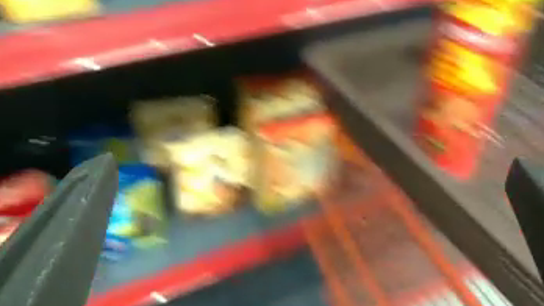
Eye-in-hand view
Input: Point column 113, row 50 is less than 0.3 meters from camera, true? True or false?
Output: false
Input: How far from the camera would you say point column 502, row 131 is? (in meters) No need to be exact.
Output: 0.59
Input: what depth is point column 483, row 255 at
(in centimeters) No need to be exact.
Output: 45
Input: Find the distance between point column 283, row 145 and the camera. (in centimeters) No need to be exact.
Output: 75
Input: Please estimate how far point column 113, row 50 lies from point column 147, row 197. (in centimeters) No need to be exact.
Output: 27
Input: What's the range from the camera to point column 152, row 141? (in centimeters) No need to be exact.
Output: 75
